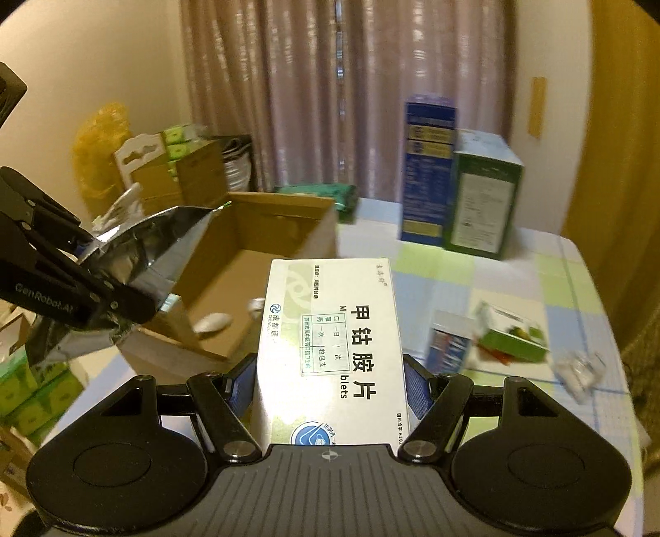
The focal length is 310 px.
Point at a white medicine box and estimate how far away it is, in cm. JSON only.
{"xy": [330, 343], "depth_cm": 13.4}
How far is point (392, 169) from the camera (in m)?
1.475
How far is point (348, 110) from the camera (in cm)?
130.2
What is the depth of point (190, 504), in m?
0.039
